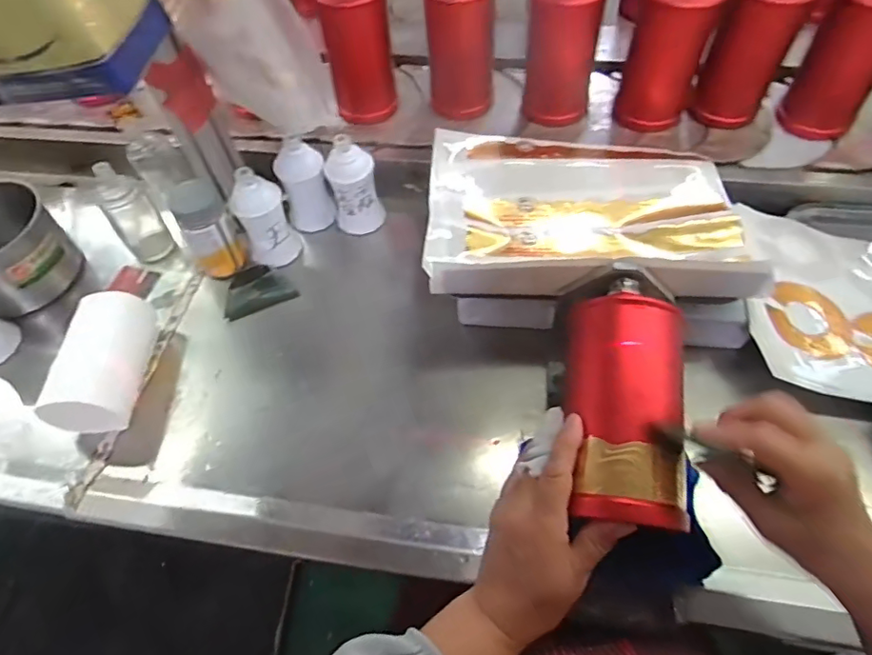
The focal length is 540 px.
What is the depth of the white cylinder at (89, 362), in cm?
54.0
